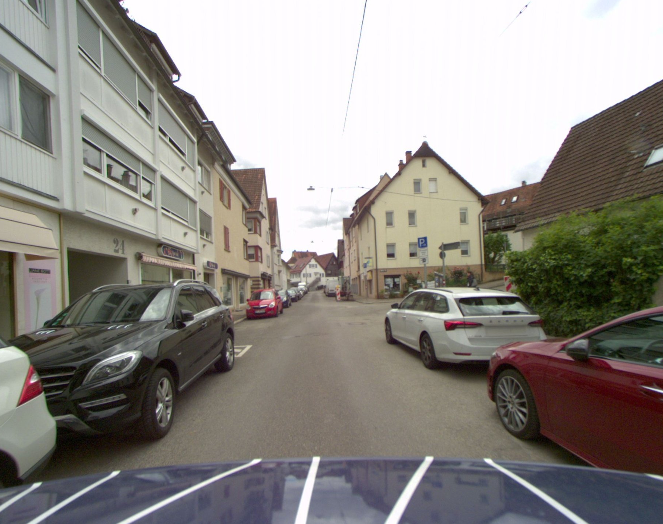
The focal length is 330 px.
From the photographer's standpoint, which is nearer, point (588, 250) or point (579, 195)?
point (588, 250)

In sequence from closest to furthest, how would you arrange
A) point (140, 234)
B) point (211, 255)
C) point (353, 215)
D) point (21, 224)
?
point (21, 224) < point (140, 234) < point (211, 255) < point (353, 215)

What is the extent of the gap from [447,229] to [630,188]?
656 inches

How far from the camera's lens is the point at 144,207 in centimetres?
1053

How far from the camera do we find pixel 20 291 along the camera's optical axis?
6097 millimetres

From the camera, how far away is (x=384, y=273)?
3140 cm

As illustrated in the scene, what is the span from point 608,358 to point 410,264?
96.9 feet

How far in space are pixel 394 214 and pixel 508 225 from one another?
68.2 feet

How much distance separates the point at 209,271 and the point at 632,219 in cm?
1663

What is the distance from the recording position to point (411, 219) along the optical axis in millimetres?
32234

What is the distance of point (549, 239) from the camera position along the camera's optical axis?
8877 mm

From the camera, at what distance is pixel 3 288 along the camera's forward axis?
579 cm

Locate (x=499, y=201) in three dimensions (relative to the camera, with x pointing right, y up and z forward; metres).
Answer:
(24.53, 8.63, 51.24)

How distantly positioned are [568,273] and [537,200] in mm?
16644

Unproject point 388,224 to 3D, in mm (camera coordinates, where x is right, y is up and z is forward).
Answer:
(5245, 3347, 32090)

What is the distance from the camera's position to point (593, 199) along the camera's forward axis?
1723 cm

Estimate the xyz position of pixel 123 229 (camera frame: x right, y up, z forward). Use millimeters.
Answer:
(-5891, 890, 9285)

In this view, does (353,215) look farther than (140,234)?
Yes

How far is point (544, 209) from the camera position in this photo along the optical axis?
20.3 meters

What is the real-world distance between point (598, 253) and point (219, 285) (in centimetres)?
1735

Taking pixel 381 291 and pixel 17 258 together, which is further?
pixel 381 291

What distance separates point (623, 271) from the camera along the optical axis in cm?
616

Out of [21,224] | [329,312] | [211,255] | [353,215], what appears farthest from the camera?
[353,215]
